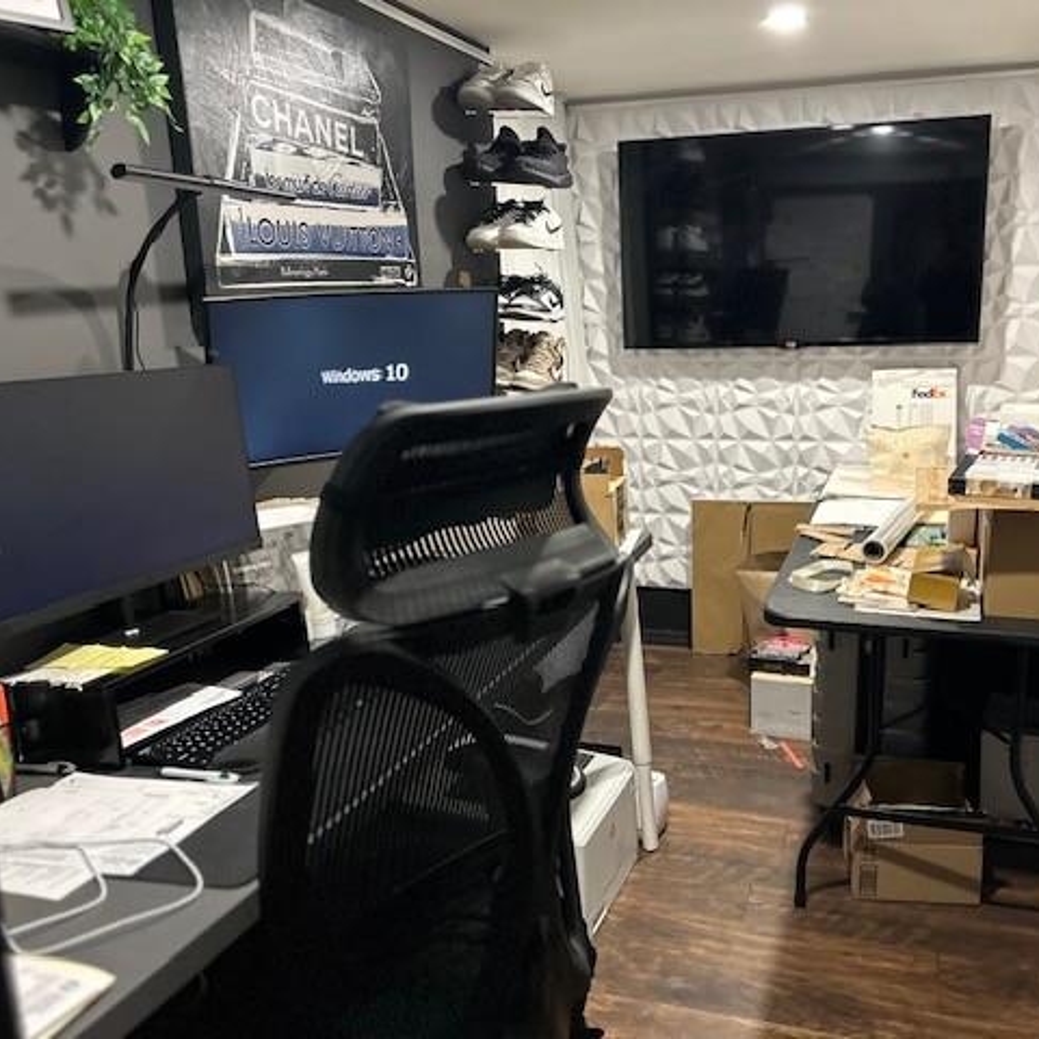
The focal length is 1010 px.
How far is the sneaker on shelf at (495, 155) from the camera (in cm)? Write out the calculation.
Edges: (463, 176), (521, 140)
Actual size ≈ 21.2 cm
Apparent size = √((521 − 463)² + (176 − 140)²) = 68 px
Depth = focal length × actual size ÷ apparent size = 1010 × 21.2 ÷ 68 = 314.9 cm
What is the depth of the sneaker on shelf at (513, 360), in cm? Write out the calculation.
Edges: (512, 330), (509, 382)
Actual size ≈ 16.8 cm
Apparent size = √((512 − 509)² + (382 − 330)²) = 52 px
Depth = focal length × actual size ÷ apparent size = 1010 × 16.8 ÷ 52 = 326.3 cm
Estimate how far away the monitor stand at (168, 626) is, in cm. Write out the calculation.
Edges: (103, 643), (221, 607)
Actual size ≈ 22.7 cm
Apparent size = √((221 − 103)² + (643 − 607)²) = 123 px
Depth = focal length × actual size ÷ apparent size = 1010 × 22.7 ÷ 123 = 186.4 cm
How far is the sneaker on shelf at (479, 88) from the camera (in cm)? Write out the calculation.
Edges: (488, 64), (470, 112)
Actual size ≈ 15.3 cm
Apparent size = √((488 − 470)² + (112 − 64)²) = 51 px
Depth = focal length × actual size ÷ apparent size = 1010 × 15.3 ÷ 51 = 303.0 cm
